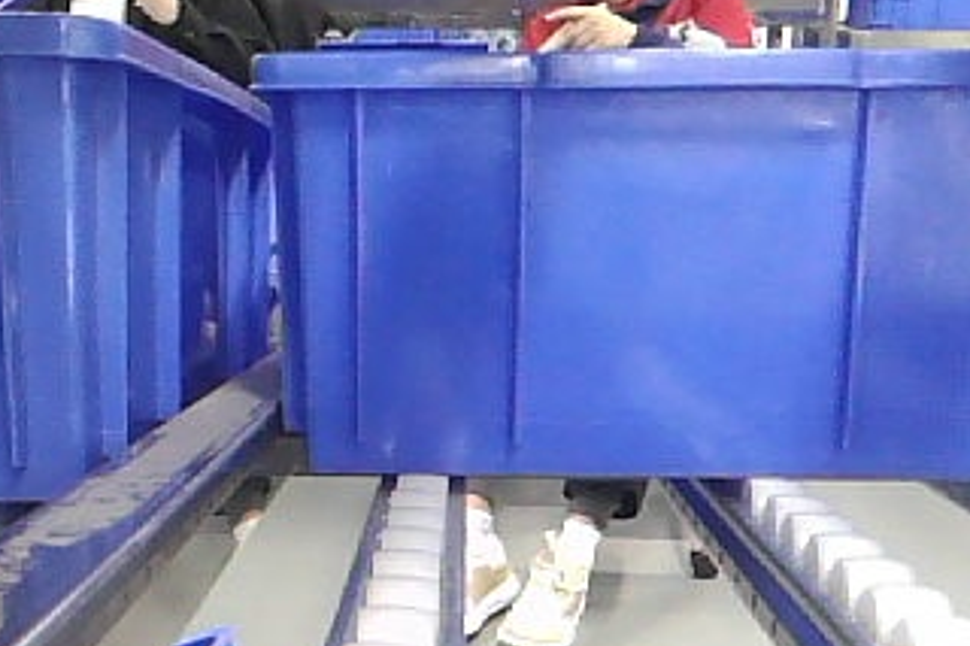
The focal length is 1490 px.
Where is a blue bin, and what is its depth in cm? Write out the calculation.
Position in the image: (628, 259)
Edges: (700, 473), (701, 52)
Size in pixels = √((701 − 700)² + (473 − 52)²) = 421 px
Actual size ≈ 17.1 cm
Distance = focal length × actual size / size in pixels = 1490 × 17.1 / 421 = 60.5 cm
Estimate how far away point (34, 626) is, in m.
0.365
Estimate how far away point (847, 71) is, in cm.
58.9
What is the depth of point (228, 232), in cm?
79.7
